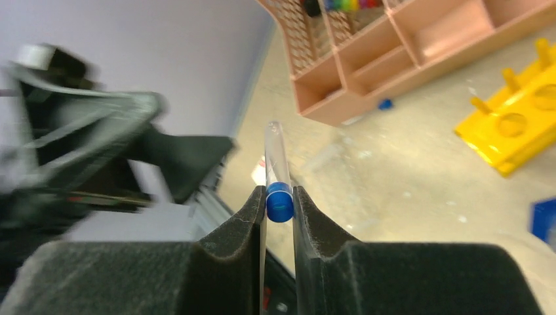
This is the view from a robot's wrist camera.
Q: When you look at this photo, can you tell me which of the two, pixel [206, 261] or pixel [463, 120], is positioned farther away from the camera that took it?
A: pixel [463, 120]
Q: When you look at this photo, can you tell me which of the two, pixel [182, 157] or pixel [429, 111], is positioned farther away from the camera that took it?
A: pixel [429, 111]
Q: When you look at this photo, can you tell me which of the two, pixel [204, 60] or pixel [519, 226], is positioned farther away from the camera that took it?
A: pixel [204, 60]
